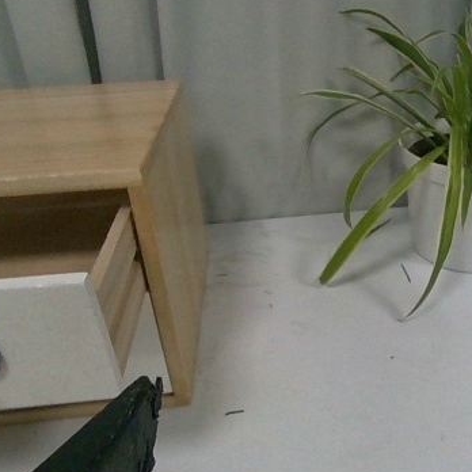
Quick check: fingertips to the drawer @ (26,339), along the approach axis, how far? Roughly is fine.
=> In the pointing direction, the distance still to close between the jaws and the drawer @ (26,339) is 0.14 m.
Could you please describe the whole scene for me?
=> A light wooden cabinet with a white-fronted drawer pulled open stands on a white surface at the left, and a green plant in a white pot sits at the right. A pale grey curtain hangs behind them, and a few small dark bits are scattered on the surface. Part of a dark gripper shows at the bottom left.
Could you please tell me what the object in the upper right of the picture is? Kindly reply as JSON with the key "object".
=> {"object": "potted plant"}
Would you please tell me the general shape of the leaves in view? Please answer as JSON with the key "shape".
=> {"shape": "long, narrow and pointed"}
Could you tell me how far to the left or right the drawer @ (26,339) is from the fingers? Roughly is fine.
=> Relative to the jaws, the side-to-side position of the drawer @ (26,339) is 0.15 m to the left.
